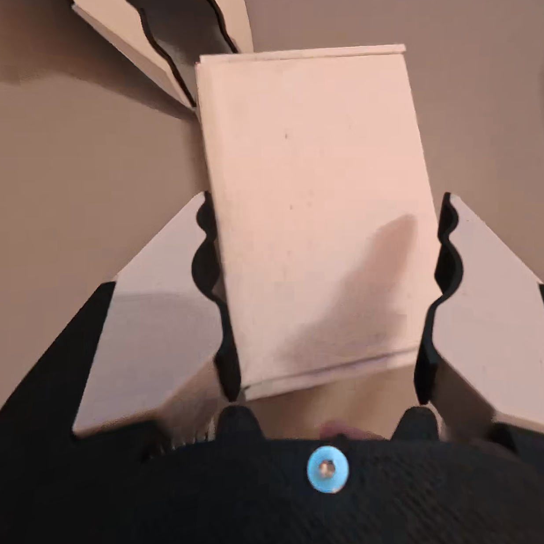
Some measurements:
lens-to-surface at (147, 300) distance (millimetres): 89
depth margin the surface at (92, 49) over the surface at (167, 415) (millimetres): 140
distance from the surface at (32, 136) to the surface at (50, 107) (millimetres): 19
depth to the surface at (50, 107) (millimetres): 210
